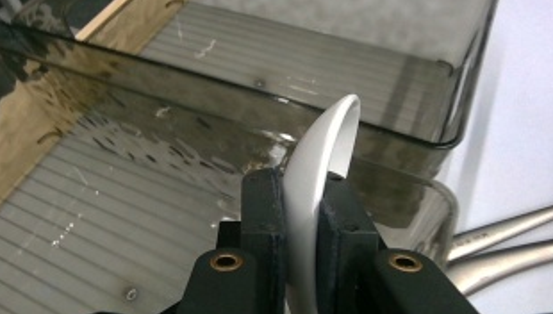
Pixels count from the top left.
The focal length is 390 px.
**Which has the larger depth value, the white spoon located at [305, 195] or the surface at [525, 95]?**
the surface at [525, 95]

**what is distance between the surface at [536, 31] and the white spoon located at [305, 195]**
12.5 inches

**What's the depth to the surface at [503, 172]?**
9.6 inches

**how far is it the surface at [115, 68] to the surface at [525, 95]**
10.7 inches

